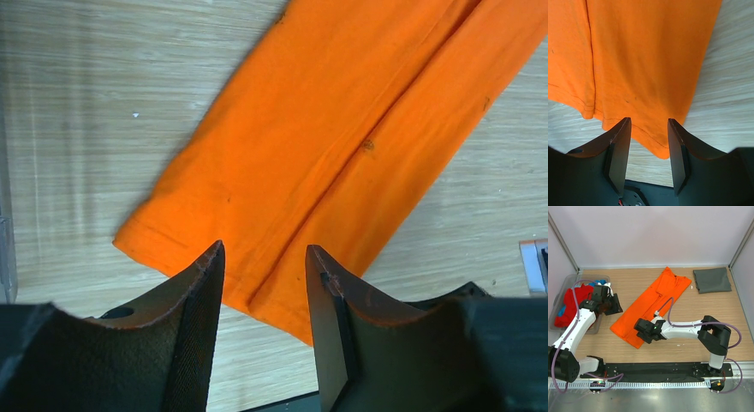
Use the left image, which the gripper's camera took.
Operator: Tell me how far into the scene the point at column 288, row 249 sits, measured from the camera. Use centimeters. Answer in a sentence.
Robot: That's 31.1 cm.
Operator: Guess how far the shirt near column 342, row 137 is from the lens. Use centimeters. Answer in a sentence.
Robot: It's roughly 29.7 cm from the lens.
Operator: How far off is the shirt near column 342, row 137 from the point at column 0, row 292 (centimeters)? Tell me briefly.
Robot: 29.1 cm
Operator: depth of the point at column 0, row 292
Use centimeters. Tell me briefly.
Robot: Estimated at 23.9 cm.
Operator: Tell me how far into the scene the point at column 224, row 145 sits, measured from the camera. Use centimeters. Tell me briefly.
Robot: About 26.5 cm from the camera.
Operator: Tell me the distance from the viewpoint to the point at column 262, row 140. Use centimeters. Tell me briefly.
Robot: 27.5 cm, roughly.
